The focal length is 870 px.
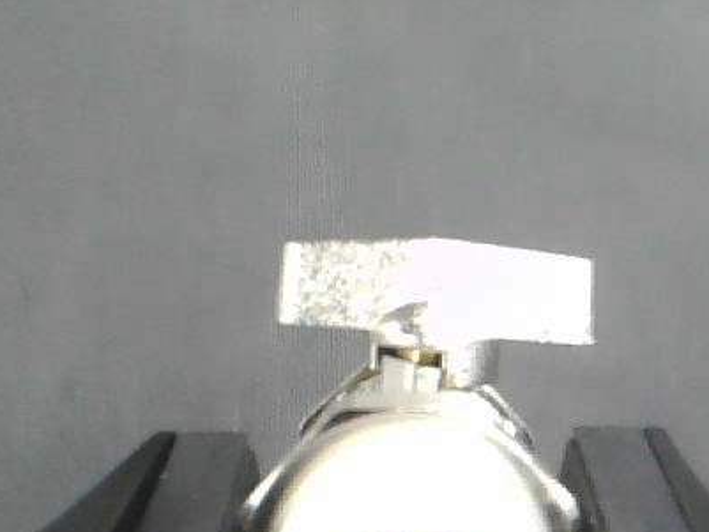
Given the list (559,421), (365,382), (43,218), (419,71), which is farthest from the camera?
(419,71)

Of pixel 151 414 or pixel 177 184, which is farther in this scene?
pixel 177 184

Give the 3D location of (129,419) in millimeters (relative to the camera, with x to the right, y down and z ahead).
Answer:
(-104, 71, 415)

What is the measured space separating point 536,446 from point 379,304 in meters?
0.305

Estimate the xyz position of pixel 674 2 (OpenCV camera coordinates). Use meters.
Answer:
(0.259, -0.214, 0.697)

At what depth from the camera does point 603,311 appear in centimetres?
46.3

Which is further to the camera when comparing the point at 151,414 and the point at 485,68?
the point at 485,68

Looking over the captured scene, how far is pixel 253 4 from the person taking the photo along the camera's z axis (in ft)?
2.185

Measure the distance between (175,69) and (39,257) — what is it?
187 millimetres

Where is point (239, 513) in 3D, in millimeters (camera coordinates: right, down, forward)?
(-13, 28, 102)

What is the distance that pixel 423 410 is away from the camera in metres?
0.108

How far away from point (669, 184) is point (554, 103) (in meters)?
0.101

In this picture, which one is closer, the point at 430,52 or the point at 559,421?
the point at 559,421

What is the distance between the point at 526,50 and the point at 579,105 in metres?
0.072

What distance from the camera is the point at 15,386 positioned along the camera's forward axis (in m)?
0.420

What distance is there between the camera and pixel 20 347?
435mm

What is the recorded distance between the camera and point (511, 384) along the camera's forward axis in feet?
1.406

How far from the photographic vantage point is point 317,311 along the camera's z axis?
0.411ft

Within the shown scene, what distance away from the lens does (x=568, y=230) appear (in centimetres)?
50.7

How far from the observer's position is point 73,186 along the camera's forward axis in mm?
516

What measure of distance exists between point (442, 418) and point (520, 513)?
16 mm

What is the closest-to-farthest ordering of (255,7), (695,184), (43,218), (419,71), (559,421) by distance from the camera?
1. (559,421)
2. (43,218)
3. (695,184)
4. (419,71)
5. (255,7)

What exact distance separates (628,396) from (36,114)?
395 millimetres
